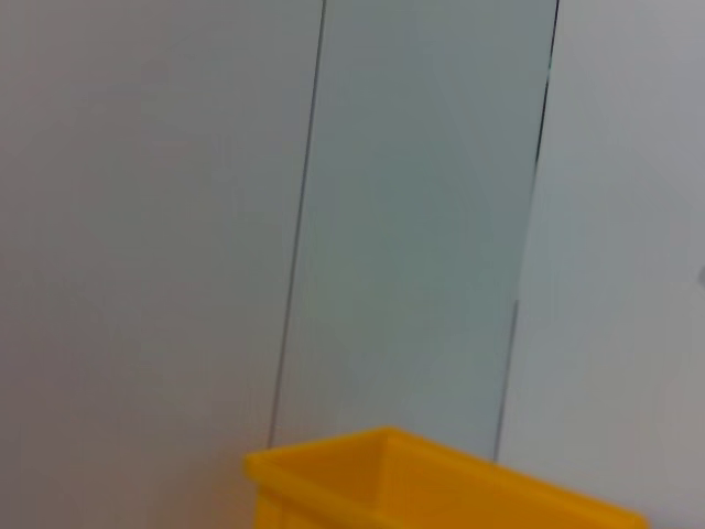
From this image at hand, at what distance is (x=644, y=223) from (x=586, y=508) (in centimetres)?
42.4

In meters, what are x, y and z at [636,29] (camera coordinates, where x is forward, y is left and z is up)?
(0.738, -0.316, 0.260)

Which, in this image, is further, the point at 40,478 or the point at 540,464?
the point at 540,464

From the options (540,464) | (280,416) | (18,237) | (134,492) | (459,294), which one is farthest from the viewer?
(540,464)

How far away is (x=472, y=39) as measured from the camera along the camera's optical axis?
62.2cm

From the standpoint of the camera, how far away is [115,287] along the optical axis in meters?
0.358

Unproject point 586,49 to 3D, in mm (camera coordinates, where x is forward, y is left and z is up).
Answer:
(766, -272, 247)

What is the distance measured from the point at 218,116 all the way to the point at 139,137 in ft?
0.183

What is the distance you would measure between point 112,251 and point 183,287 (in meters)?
0.051

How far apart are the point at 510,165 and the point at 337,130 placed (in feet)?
1.025

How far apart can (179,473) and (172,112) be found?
21.3cm

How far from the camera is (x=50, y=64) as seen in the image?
31.9 cm

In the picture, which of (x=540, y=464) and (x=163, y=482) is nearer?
(x=163, y=482)

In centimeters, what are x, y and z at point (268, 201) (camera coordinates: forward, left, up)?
(43.7, 5.0, 4.3)

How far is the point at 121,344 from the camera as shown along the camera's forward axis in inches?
14.39

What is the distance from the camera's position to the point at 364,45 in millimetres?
495

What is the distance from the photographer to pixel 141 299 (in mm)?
372

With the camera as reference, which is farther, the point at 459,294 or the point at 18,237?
the point at 459,294

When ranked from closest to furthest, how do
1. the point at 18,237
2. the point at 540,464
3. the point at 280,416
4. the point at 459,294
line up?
the point at 18,237
the point at 280,416
the point at 459,294
the point at 540,464

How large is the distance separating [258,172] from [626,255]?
0.482 m

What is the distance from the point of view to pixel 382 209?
54.2 cm

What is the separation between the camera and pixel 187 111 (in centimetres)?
38.1

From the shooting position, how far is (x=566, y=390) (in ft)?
2.530
